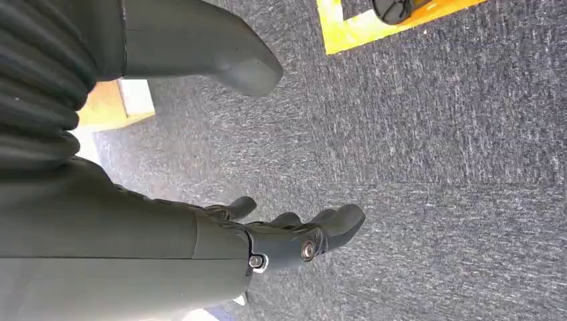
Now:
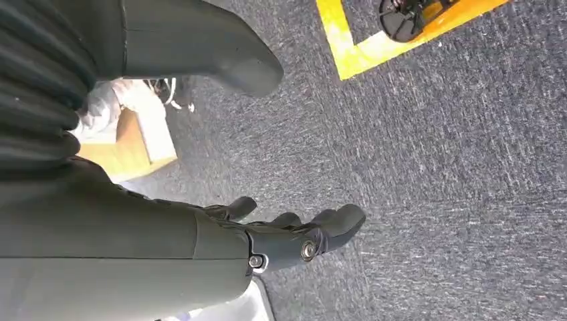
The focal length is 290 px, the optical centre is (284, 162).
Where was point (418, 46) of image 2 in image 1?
[404, 30]
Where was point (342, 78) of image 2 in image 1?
[328, 53]
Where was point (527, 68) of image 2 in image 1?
[499, 67]
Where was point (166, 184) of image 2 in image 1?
[142, 139]
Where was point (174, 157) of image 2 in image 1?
[152, 113]
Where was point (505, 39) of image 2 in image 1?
[485, 35]
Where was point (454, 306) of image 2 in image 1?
[402, 276]
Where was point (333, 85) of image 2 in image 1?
[319, 58]
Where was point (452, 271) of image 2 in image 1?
[405, 245]
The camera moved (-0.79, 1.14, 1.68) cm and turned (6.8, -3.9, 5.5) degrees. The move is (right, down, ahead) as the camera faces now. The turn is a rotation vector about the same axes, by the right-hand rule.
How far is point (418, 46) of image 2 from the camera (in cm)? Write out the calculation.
In image 1: (404, 30)
Lens distortion: small
With the camera's turn undone = (404, 30) rotated by (-6.8, 3.9, -5.5) degrees = (410, 55)
Shift in y = 55 − 46 = 9 px, too small to triangulate
Estimated depth ≈ 55.2 cm
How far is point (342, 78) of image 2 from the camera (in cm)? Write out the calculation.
In image 1: (328, 53)
Lens distortion: small
With the camera's turn undone = (328, 53) rotated by (-6.8, 3.9, -5.5) degrees = (338, 85)
Shift in y = 85 − 78 = 7 px, too small to triangulate
Estimated depth ≈ 68.8 cm
